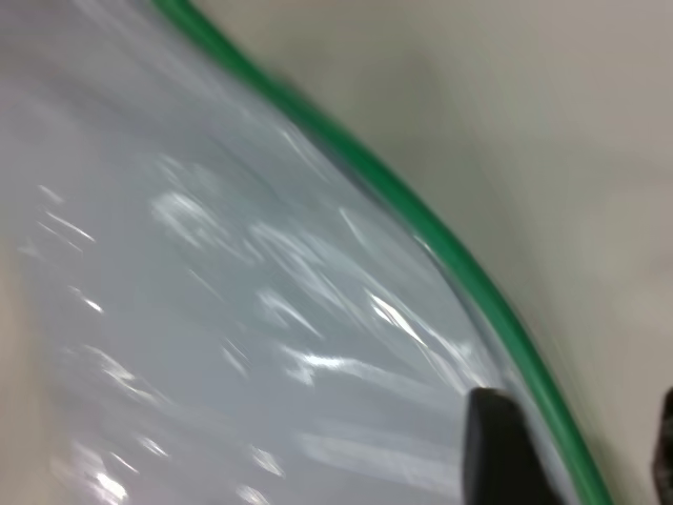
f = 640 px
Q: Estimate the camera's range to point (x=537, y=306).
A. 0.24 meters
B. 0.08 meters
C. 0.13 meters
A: A
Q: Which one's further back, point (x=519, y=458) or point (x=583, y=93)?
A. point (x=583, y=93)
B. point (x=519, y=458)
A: A
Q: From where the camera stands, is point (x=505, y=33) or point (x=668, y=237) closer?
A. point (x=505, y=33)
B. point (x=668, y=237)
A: B
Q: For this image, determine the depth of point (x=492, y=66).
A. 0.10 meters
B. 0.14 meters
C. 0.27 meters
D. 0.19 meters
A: C
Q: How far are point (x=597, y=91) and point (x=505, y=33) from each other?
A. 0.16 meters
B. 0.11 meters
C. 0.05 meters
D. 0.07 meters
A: C
